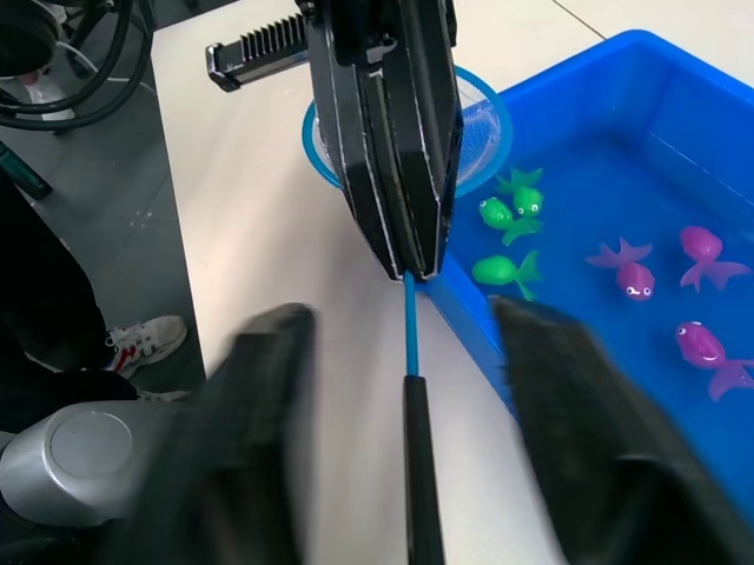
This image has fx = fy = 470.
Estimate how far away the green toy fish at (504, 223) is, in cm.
28.0
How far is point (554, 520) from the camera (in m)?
0.066
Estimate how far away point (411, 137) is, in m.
0.101
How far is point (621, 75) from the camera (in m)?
0.279
